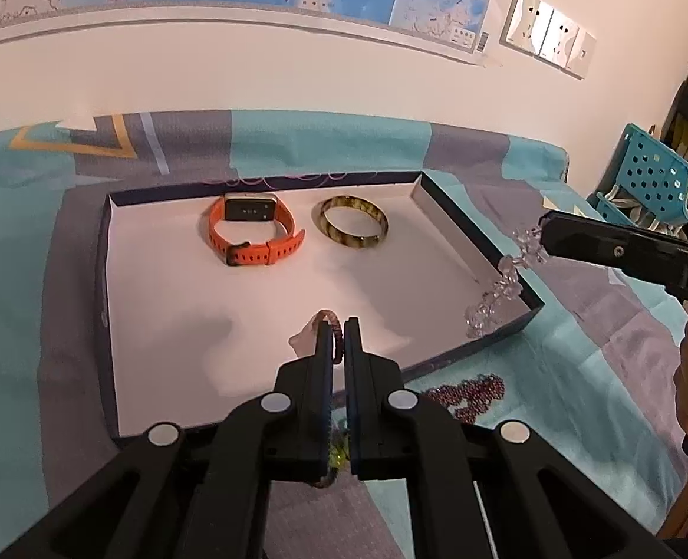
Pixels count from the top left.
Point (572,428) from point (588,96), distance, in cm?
about 63.7 centimetres
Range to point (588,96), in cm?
about 52.4 centimetres
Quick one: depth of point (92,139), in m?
about 0.268 metres
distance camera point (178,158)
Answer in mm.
about 326 millimetres
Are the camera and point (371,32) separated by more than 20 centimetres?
yes
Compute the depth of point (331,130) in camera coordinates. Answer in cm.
about 37.5 centimetres
